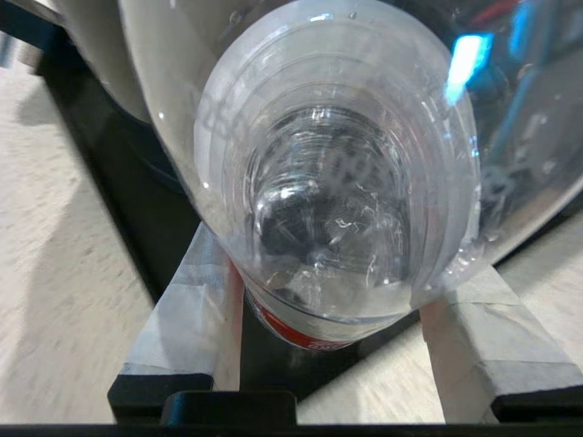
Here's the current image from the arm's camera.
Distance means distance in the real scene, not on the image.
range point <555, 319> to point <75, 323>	10.6 inches
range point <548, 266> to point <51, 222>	11.6 inches
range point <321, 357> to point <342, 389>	0.7 inches
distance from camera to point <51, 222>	8.5 inches
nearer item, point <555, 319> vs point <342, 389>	point <342, 389>
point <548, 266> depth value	9.4 inches
